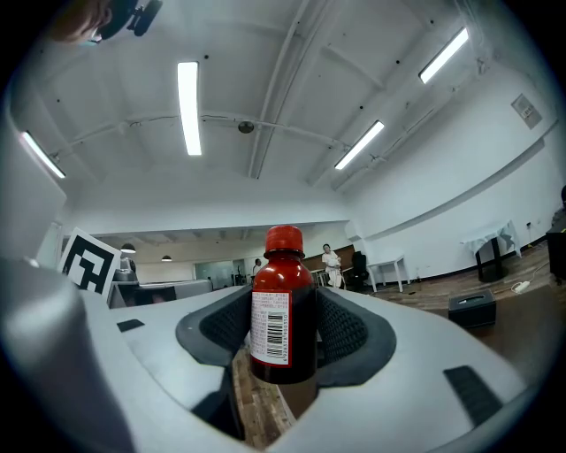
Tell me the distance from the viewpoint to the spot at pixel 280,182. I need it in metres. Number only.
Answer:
3.78
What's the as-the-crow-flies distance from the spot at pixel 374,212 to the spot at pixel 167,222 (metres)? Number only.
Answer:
5.30
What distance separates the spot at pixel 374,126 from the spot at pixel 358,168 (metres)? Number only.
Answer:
1.79
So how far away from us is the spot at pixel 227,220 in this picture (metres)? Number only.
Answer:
2.83
